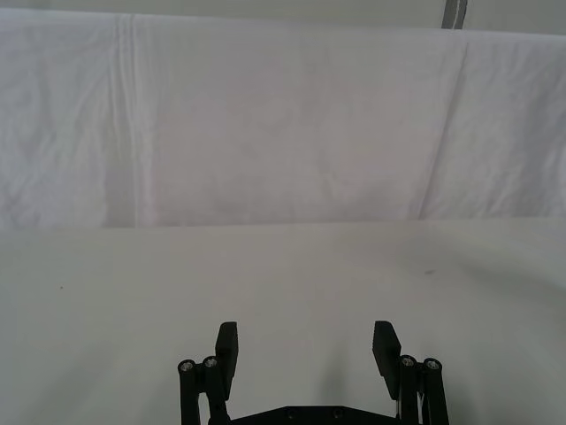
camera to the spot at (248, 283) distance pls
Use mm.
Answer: 433 millimetres, roughly.
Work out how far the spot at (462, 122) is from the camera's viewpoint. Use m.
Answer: It's 0.589 metres away.
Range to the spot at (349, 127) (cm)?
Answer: Somewhere near 56.9 centimetres.
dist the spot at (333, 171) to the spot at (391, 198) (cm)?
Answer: About 12.5 centimetres, straight-line.
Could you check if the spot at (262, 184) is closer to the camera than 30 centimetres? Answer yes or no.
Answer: no
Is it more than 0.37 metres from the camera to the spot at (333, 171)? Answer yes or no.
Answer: yes
